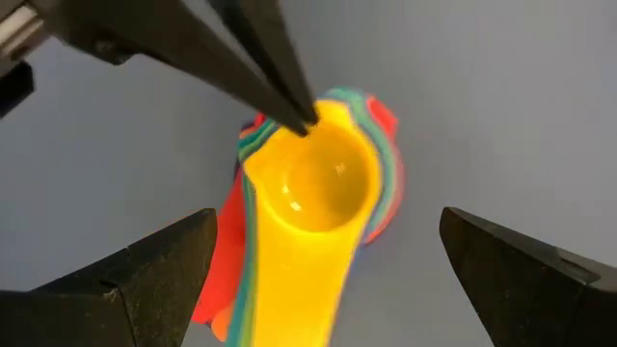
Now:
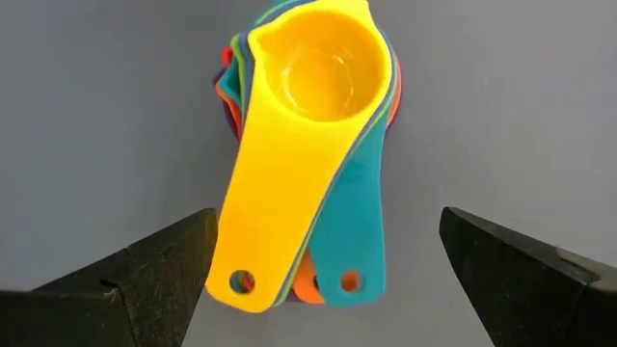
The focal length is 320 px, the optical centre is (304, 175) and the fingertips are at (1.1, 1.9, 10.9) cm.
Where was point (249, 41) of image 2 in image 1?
[246, 170]
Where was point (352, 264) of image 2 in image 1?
out of view
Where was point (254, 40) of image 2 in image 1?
[250, 168]
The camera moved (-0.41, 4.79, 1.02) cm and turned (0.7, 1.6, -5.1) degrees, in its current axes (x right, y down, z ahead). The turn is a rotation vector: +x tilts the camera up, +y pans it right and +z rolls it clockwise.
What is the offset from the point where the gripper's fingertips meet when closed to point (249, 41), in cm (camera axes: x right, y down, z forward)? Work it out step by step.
In image 1: (246, 170)
Lens distortion: small
Without the rotation = (246, 170) rotated by (-0.7, -1.6, 5.1) degrees = (237, 168)
Parallax in y = 168 - 41 = 127 px
Pixels from centre = 168 - 175 = -7 px
Depth = (focal length * move down - pixels from centre * move ahead) / parallax = (320 * 4.79 - (-7) * 1.02) / 127 = (1532.8 - (-7.14)) / 127 = 1539.94 / 127 = 12.1 cm
Right of the camera = (x - centre x) * depth / focal length = (249 - 304) * 12.1 / 320 = -2.1 cm
Down from the camera = (y - centre y) * depth / focal length = (41 - 175) * 12.1 / 320 = -5.1 cm
Offset = (right, down, depth) - fingertips = (-2.1, -5.1, 12.1) - (1.1, 1.9, 10.9) = (-3.2, -7.0, 1.2) cm
Would closing now pinch that exact spot? no
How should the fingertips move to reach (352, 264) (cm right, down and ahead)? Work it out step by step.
In image 1: out of view, so can't triangulate
Depth: about 12.5 cm
Right of the camera = (x - centre x) * depth / focal length = (352 - 304) * 12.5 / 320 = 1.9 cm
Down from the camera = (y - centre y) * depth / focal length = (264 - 175) * 12.5 / 320 = 3.5 cm
Offset = (right, down, depth) - fingertips = (1.9, 3.5, 12.5) - (1.1, 1.9, 10.9) = (0.8, 1.6, 1.6) cm
Would closing now pinch that exact spot? no
